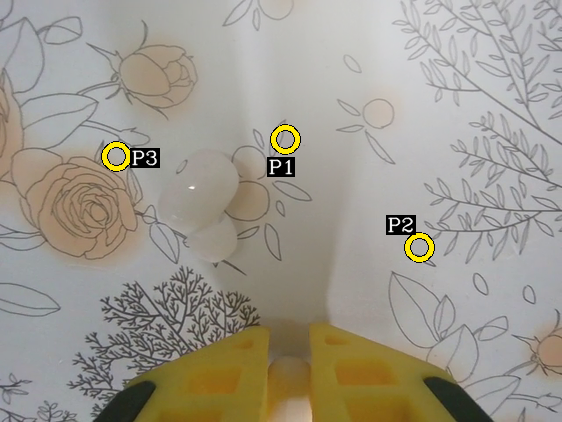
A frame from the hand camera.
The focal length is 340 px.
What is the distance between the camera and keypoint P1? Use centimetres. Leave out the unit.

9

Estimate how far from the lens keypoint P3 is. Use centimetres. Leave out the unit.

9

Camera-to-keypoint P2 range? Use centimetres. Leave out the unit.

10

